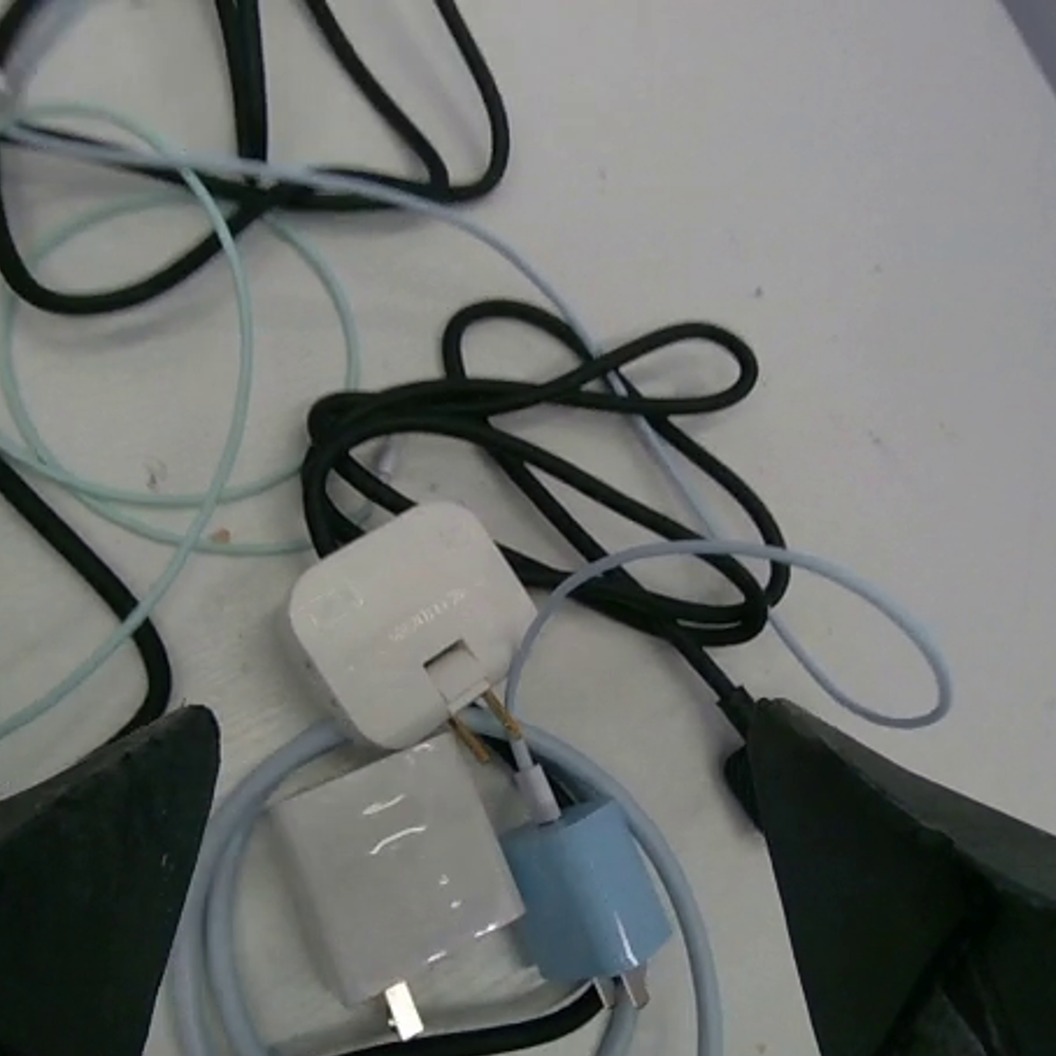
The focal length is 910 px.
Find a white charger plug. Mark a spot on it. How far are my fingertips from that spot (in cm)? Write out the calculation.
Where the fingertips would meet: at (485, 715), depth: about 14.8 cm
White charger plug: at (405, 626), depth: about 25.3 cm
Ahead = object depth - fingertip depth = 25.3 - 14.8 = 10.5 cm
Right of the fingertips: about -2.8 cm
Down from the fingertips: about -0.7 cm
Straight-line distance = sqrt(ahead^2 + right^2 + down^2) = sqrt(10.5^2 + (-2.8)^2 + (-0.7)^2) = 10.9 cm
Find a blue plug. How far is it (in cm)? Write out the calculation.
Position in the image: (596, 919)
Edges: (521, 940), (655, 886)
Span in pixels = sqrt((655 - 521)^2 + (940 - 886)^2) = 144 px
Real span: about 4.2 cm
Depth = focal length * real span / span in pixels = 910 * 4.2 / 144 = 26.5 cm
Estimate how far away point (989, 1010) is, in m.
0.075
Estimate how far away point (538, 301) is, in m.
0.343
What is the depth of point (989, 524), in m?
0.399
